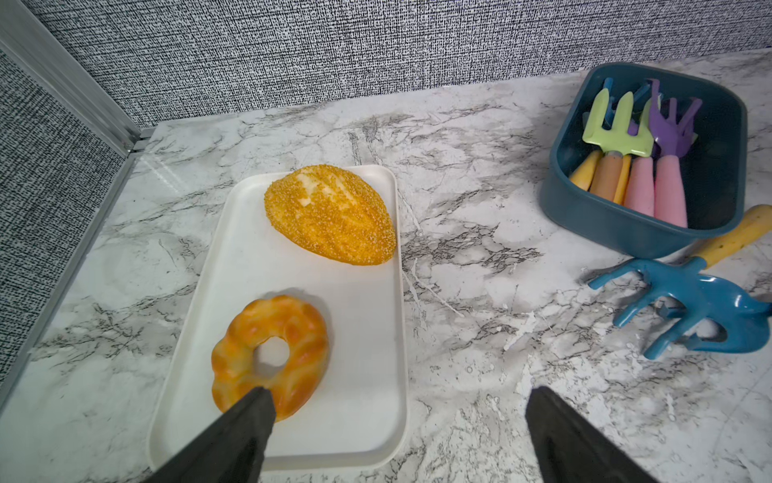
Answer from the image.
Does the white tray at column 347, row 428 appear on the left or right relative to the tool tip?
Left.

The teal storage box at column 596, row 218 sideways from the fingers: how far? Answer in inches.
Right 7.8 in.

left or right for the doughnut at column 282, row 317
Left.

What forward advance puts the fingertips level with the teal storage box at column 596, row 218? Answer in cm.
About 18.5 cm.

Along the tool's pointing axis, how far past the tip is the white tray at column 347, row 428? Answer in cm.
About 7.4 cm.

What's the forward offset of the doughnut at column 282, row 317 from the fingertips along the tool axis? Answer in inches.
About 5.2 in.

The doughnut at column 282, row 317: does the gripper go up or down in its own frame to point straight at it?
Down.

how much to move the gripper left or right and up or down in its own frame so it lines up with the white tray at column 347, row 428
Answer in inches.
Left 1.6 in, down 5.6 in.

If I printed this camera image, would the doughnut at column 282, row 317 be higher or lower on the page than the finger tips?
Higher.

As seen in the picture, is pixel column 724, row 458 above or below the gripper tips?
Below.

